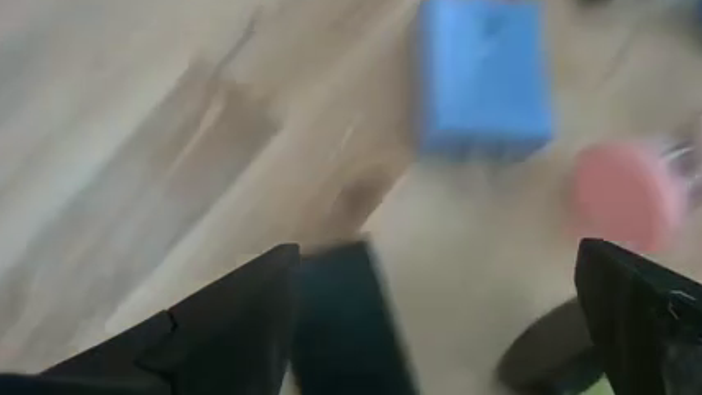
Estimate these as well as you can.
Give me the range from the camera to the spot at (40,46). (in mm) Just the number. 183
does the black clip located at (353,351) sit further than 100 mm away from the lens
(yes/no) yes
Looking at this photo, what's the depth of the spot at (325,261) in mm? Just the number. 169
